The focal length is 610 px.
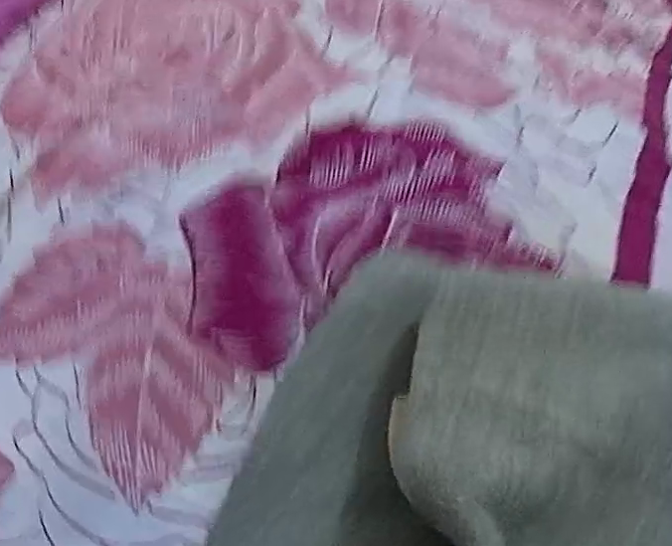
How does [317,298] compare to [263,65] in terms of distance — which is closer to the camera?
[317,298]

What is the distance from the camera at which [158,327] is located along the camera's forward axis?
17.5cm

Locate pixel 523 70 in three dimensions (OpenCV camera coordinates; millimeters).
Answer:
(80, -96, 263)

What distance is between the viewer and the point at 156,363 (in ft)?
0.56

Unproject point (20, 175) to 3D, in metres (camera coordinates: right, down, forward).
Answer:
(-0.111, -0.039, 0.193)

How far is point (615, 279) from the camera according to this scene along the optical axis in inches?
7.66

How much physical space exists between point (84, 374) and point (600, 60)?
286 mm

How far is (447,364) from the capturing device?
0.15 meters

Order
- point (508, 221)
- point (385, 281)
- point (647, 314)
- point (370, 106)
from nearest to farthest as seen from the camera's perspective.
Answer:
point (647, 314), point (385, 281), point (508, 221), point (370, 106)

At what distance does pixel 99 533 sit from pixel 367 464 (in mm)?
78

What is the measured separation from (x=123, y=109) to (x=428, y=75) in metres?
0.12

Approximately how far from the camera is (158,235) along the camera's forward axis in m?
0.19

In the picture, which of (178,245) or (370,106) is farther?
(370,106)

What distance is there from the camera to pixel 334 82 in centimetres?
23.5

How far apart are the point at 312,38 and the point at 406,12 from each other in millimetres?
54

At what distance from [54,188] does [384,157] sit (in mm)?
115

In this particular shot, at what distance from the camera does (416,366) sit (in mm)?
150

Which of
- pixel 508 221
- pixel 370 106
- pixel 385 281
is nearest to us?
pixel 385 281

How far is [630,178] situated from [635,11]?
20.3 cm

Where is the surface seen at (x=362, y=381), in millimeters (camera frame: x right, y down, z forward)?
(7, 29, 162)

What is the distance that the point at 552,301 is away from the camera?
0.503ft

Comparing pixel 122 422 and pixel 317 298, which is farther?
pixel 317 298

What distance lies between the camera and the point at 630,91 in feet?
0.92
